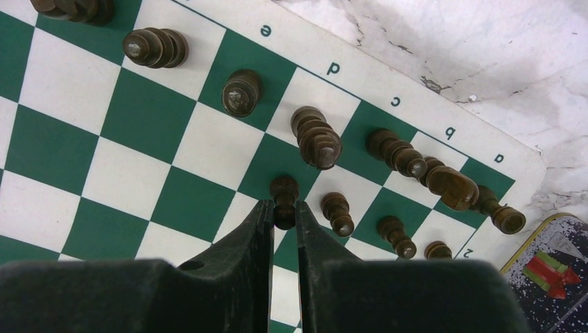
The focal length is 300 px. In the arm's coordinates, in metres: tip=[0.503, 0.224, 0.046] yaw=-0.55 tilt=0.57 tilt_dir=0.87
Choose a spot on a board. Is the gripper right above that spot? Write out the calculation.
Board: at (137, 173)
Spot straight below the gripper: (284, 200)
Error right in the picture ≈ -0.077 m
Error up in the picture ≈ 0.013 m
Picture right, in the arm's axes = (cos(yaw), sin(yaw)) = (cos(-0.55), sin(-0.55)) = (0.853, -0.523)
Picture up, in the arm's axes = (-sin(yaw), cos(yaw)) = (0.523, 0.853)
Move = error right × picture right + error up × picture up = -0.077 × (0.853, -0.523) + 0.013 × (0.523, 0.853) = (-0.059, 0.051) m
Goal = tip + move = (0.503, 0.224) + (-0.059, 0.051) = (0.444, 0.275) m
Length of the move = √((-0.059)² + 0.051²) = 0.078 m
Lined up (within 0.02 m)? 0.078 ≥ 0.02, so no
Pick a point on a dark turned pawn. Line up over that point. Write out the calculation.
Dark turned pawn: at (390, 227)
Spot straight below the gripper: (284, 200)
Error right in the picture ≈ 0.063 m
Error up in the picture ≈ -0.024 m
Picture right, in the arm's axes = (cos(yaw), sin(yaw)) = (cos(-0.55), sin(-0.55)) = (0.853, -0.523)
Picture up, in the arm's axes = (-sin(yaw), cos(yaw)) = (0.523, 0.853)
Move = error right × picture right + error up × picture up = 0.063 × (0.853, -0.523) + (-0.024) × (0.523, 0.853) = (0.041, -0.053) m
Goal = tip + move = (0.503, 0.224) + (0.041, -0.053) = (0.544, 0.171) m
Length of the move = √(0.041² + (-0.053)²) = 0.067 m
Lined up already (within 0.02 m)? 0.067 ≥ 0.02, so no
